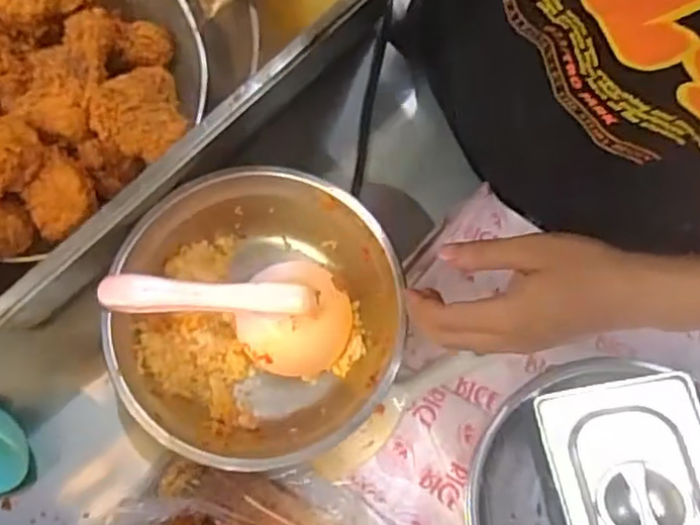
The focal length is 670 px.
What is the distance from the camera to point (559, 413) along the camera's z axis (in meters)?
0.546

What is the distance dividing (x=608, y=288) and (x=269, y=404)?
0.282 metres

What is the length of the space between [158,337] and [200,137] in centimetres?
17.7

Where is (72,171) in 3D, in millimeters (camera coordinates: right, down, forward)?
(-223, -73, 514)

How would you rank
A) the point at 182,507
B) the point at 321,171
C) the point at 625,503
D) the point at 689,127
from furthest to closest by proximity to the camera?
1. the point at 321,171
2. the point at 625,503
3. the point at 182,507
4. the point at 689,127

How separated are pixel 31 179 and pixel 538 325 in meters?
0.386

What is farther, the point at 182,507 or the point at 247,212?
the point at 247,212

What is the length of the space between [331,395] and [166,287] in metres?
0.163

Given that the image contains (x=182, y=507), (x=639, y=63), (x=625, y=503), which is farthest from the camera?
(x=625, y=503)

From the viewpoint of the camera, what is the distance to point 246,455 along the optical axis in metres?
0.487

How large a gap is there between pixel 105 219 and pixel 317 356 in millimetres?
203

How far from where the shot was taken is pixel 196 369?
1.836ft

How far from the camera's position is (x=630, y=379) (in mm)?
533

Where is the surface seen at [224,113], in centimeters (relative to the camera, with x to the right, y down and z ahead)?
(-9.2, -10.7, 47.5)

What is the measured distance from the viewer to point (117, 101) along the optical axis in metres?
0.497

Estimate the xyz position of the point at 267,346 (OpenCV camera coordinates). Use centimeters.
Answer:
(-6.9, 6.8, 53.6)

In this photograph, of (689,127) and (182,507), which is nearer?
(689,127)

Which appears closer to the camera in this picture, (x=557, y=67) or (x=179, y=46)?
(x=557, y=67)

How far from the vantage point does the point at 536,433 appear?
0.571 metres

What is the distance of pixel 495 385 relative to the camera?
58.3 centimetres

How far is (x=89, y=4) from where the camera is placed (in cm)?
54.3

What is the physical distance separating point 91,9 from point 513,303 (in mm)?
408

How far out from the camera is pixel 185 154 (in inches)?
18.57
